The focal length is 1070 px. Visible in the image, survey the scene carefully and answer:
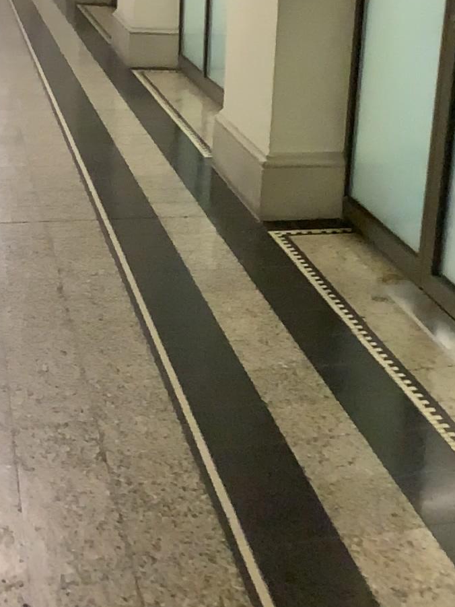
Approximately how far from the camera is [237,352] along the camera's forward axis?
3140 mm

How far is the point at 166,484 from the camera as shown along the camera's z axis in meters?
2.48

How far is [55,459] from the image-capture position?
256 centimetres

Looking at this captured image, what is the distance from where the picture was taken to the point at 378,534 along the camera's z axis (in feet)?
7.63

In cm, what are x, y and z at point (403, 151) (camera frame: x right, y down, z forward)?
(68, -59, 408)

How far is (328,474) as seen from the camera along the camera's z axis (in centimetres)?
255

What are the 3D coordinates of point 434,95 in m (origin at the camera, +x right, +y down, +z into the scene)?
(0.68, -0.68, 3.43)

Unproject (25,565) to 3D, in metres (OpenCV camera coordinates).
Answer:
(-0.39, 0.51, 2.20)

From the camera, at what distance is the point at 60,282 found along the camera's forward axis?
3.57 metres

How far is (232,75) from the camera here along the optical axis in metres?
4.71

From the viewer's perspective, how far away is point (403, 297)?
141 inches

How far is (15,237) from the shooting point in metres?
3.96
